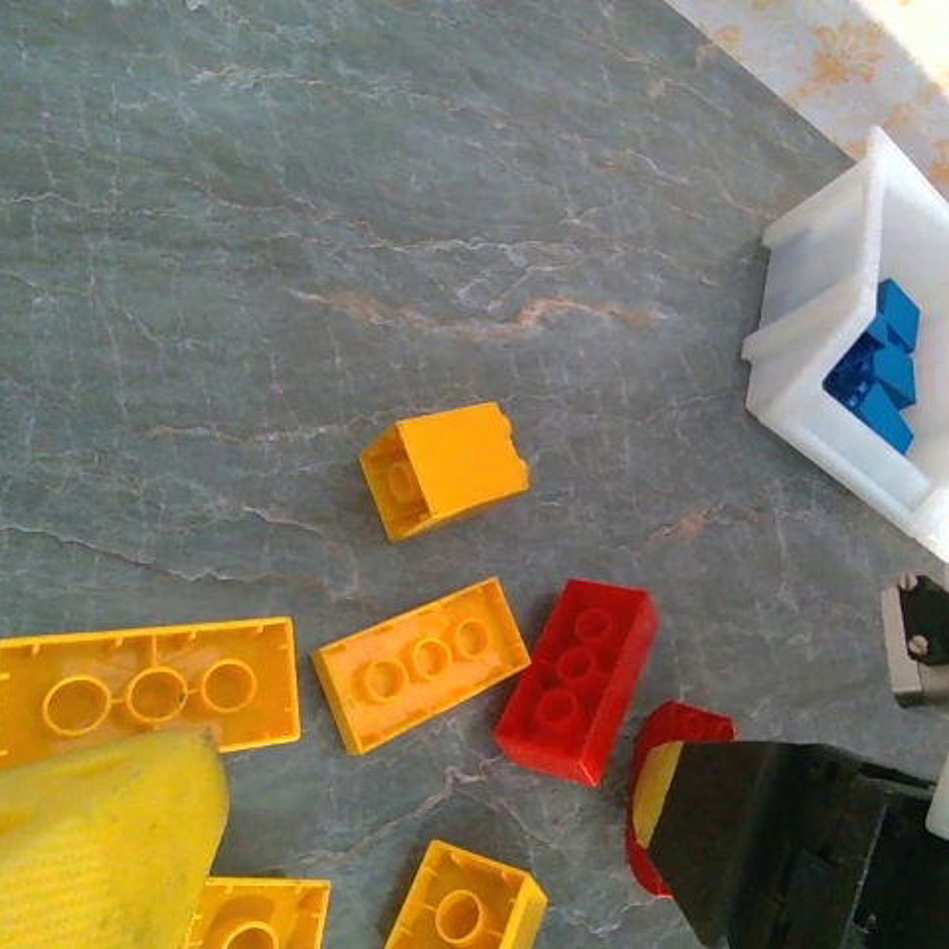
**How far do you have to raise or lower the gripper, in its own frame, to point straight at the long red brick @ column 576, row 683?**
Down 10 cm.

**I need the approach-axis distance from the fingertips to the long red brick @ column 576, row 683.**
Roughly 13 cm.

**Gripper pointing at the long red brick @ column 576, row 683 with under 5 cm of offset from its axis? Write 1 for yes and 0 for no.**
0

